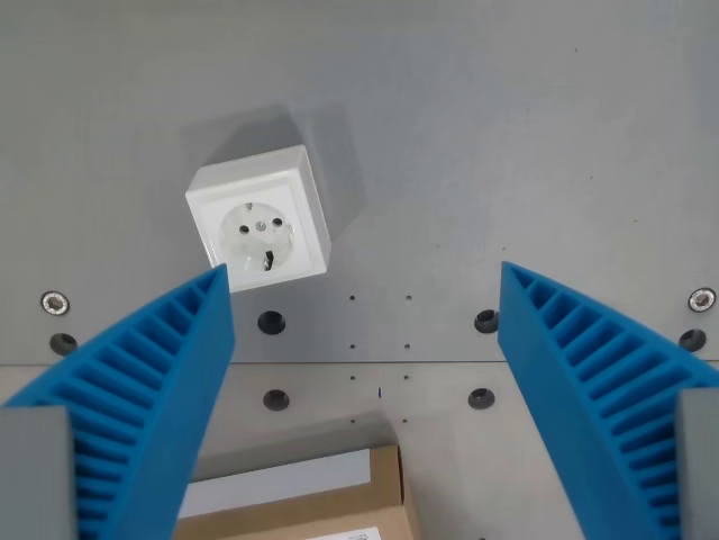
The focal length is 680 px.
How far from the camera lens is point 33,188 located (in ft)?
1.307

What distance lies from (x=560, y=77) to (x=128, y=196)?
0.834 feet

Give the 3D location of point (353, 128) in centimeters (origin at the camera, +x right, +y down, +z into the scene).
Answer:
(-0.6, -8.4, 38.4)

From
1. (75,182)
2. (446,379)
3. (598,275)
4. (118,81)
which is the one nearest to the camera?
(118,81)

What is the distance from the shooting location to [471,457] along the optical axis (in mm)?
488

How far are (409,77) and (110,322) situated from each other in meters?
0.242

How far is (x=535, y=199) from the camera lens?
0.404 meters

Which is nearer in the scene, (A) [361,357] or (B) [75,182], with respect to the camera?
(B) [75,182]

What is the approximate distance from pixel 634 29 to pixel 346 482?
1.056ft

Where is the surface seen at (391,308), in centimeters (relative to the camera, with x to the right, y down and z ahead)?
(1.8, 2.1, 43.6)

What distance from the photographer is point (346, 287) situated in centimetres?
43.0

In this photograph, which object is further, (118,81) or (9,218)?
(9,218)

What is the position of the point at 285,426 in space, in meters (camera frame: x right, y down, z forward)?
(-0.054, 0.105, 0.475)

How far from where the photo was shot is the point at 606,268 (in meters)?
0.425

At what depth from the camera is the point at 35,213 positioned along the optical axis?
40.5 centimetres

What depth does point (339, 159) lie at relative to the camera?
392 millimetres

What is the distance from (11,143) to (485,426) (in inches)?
13.72

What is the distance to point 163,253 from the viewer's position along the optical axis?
1.370ft

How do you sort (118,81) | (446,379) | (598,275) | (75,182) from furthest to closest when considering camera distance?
1. (446,379)
2. (598,275)
3. (75,182)
4. (118,81)

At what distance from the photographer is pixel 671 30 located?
36.4 cm

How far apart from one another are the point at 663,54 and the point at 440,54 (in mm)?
120

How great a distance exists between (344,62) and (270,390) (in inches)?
8.73

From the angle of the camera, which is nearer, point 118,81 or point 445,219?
point 118,81
